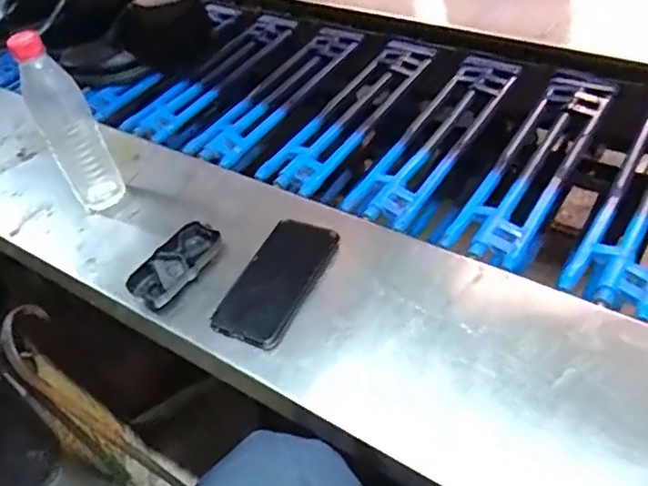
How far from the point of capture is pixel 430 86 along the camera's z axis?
102.8 cm

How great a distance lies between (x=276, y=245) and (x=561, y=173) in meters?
0.39

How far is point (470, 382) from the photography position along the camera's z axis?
1.759ft

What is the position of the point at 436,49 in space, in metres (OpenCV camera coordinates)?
(0.193, -0.332, 1.022)

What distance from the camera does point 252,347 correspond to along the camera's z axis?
592 millimetres

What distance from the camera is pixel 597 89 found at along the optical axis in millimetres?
886

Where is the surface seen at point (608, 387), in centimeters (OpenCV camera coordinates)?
(24.8, 12.6, 51.8)

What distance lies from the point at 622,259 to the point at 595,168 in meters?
0.48

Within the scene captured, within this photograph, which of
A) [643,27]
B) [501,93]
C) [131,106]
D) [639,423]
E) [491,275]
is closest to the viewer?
[639,423]

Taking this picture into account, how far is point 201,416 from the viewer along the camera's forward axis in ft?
4.44

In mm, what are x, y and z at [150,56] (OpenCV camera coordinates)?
(-328, -352, 1125)

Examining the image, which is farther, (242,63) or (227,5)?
(227,5)

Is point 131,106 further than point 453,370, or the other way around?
point 131,106

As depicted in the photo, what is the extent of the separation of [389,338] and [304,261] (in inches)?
5.29

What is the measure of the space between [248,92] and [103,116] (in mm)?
258

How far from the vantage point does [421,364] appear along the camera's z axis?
0.55m

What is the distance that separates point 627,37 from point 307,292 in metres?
1.01

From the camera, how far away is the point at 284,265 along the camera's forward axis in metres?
0.65

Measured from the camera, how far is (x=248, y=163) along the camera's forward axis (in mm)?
883

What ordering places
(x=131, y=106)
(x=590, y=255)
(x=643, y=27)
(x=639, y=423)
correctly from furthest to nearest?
(x=643, y=27) > (x=131, y=106) > (x=590, y=255) > (x=639, y=423)

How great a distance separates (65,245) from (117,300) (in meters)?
0.14

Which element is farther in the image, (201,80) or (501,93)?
(201,80)

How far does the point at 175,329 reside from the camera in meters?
0.62
